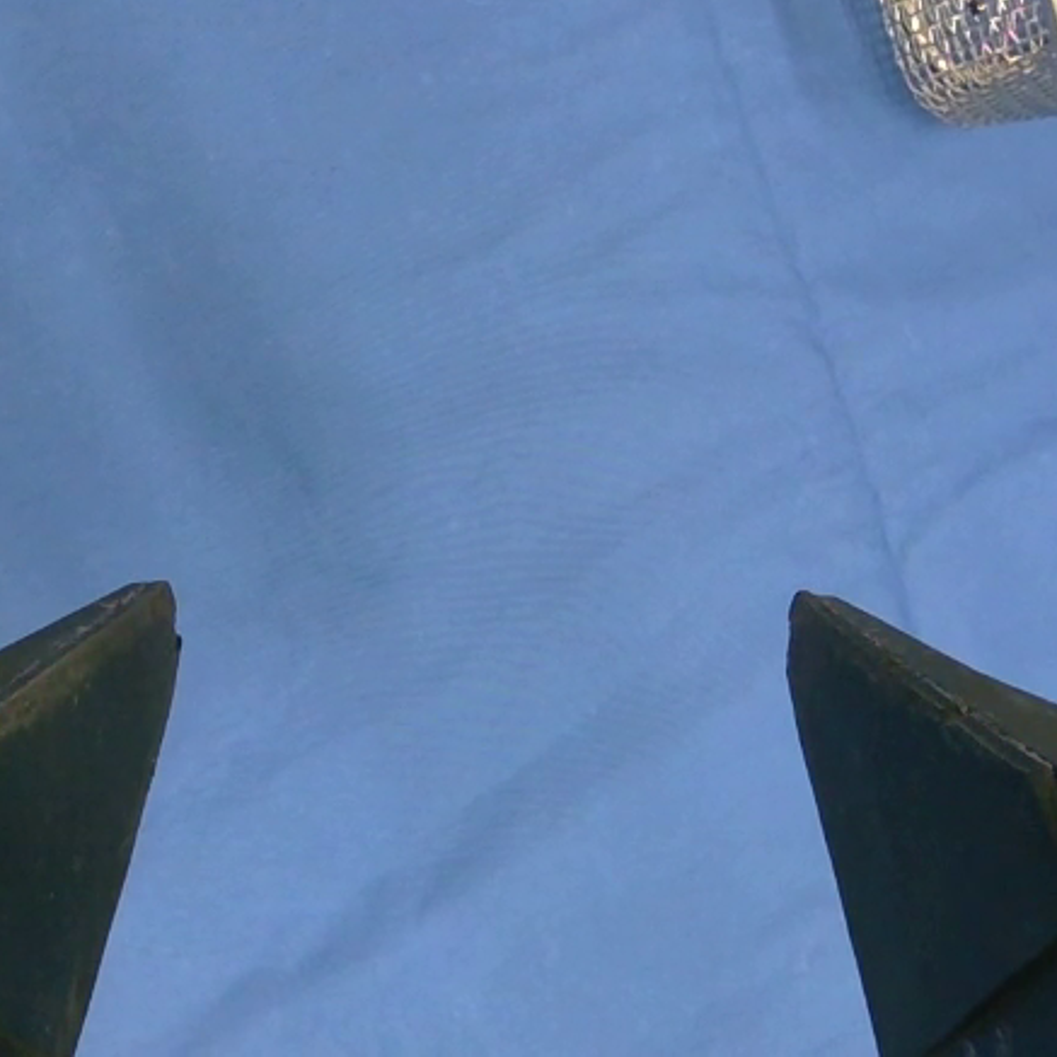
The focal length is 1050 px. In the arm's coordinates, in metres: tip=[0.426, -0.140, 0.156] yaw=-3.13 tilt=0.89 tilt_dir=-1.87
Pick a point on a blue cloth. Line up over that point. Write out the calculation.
Blue cloth: pixel (364, 260)
Going straight down, the gripper lands at: (306, 534)
Offset right in the image ≈ 0.015 m
Offset up in the image ≈ 0.072 m
Image right, in the arm's axes = (cos(yaw), sin(yaw)) = (cos(-3.13), sin(-3.13)) = (-1.000, -0.012)
Image up, in the arm's axes = (-sin(yaw), cos(yaw)) = (0.012, -1.000)
Move = offset right × image right + offset up × image up = 0.015 × (-1.000, -0.012) + 0.072 × (0.012, -1.000) = (-0.014, -0.072) m
Goal = tip + move = (0.426, -0.140) + (-0.014, -0.072) = (0.412, -0.212) m
Length of the move = √((-0.014)² + (-0.072)²) = 0.073 m
Lined up to begin with (within 0.02 m)? 0.073 ≥ 0.02, so no
